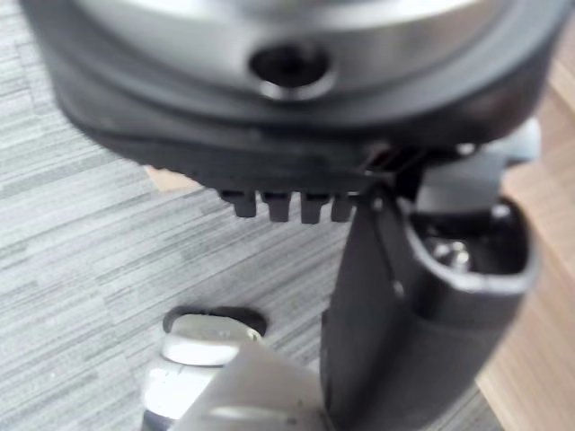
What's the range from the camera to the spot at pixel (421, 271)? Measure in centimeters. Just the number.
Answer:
4.8
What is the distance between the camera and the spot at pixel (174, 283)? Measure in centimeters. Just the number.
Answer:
55.7
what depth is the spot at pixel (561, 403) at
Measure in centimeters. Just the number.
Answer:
58.8
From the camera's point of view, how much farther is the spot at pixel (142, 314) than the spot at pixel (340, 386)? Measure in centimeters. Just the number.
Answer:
44.9
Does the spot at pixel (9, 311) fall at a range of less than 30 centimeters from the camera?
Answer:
No.
